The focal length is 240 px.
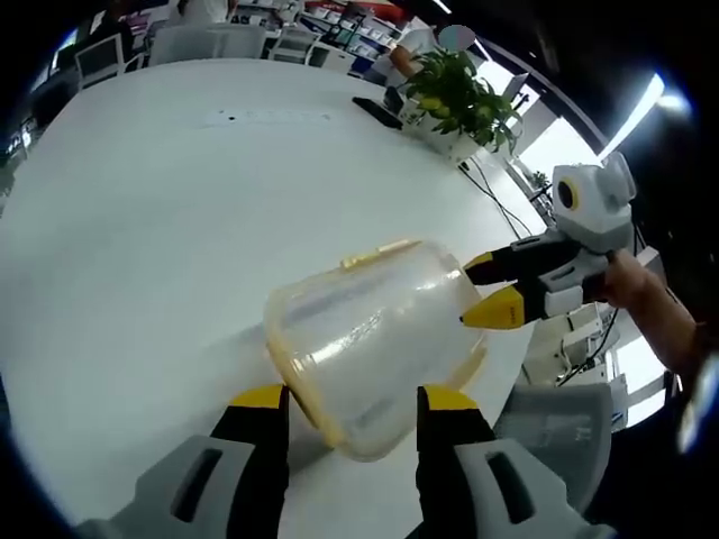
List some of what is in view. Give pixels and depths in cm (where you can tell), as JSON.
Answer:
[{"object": "wide white round table", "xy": [135, 225]}, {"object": "clear plastic container", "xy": [371, 337]}, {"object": "yellow latch", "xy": [376, 253]}, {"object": "potted plant", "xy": [455, 96], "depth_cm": 46.1}]

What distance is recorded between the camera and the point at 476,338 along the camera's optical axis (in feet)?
0.57

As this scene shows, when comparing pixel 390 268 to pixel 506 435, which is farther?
pixel 506 435

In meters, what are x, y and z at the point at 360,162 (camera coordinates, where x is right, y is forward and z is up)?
(0.007, 0.367, 0.195)

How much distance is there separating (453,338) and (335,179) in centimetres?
25.7

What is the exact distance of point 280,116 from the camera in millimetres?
344

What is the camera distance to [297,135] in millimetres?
331

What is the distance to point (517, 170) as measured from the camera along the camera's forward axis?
252.1 centimetres

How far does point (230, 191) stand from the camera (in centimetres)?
22.1

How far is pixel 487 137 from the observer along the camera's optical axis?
1.779ft

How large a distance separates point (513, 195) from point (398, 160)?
3.114 ft

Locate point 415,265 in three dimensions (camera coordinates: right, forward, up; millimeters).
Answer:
(43, 170, 9)

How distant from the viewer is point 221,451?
48 mm

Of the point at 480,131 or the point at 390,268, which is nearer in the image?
the point at 390,268

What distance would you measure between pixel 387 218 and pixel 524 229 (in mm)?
740

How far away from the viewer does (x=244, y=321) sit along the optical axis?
169 mm

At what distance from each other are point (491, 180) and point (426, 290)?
975 millimetres

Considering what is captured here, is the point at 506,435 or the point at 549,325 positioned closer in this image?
the point at 506,435
